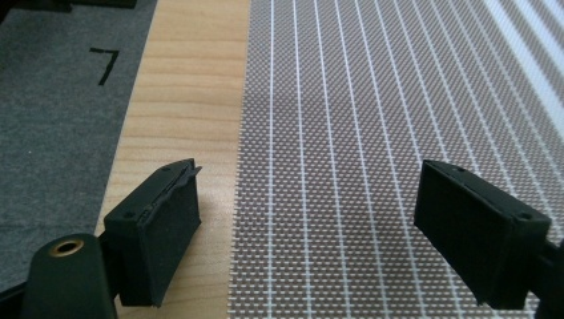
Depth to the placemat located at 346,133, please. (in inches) 5.0
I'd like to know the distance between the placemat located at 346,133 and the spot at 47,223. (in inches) 35.8
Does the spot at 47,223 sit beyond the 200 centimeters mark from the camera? No.
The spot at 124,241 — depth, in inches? 2.4
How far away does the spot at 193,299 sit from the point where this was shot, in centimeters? 9.3
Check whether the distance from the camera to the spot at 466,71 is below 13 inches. Yes.
